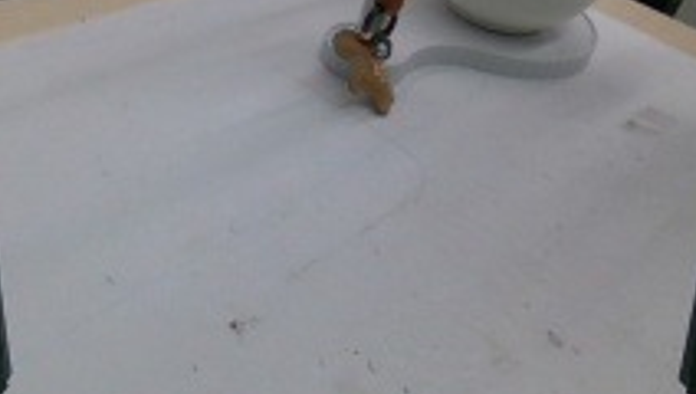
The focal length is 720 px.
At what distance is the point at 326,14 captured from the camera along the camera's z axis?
0.535 m

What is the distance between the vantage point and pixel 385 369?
0.298 meters

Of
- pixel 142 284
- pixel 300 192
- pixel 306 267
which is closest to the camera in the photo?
pixel 142 284

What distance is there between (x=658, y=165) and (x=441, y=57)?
0.512ft

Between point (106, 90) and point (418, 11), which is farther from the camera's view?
point (418, 11)

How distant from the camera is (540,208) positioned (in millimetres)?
409

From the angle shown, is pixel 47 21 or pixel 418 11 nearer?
pixel 47 21

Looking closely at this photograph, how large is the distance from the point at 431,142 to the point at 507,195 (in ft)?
0.181

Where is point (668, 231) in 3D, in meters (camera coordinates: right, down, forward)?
(0.179, 0.020, 0.422)

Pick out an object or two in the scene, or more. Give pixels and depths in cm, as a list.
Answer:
- mat (556, 47): 54.6 cm

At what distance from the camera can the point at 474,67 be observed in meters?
0.515

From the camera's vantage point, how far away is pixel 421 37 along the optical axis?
0.504m

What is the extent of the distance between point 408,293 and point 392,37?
221 mm

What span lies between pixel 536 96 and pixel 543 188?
0.107 metres

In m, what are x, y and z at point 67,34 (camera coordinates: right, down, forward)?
(-0.178, -0.103, 0.436)

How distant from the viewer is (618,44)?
612 millimetres

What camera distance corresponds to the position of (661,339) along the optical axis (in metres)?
0.351

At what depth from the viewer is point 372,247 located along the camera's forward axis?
0.351 meters
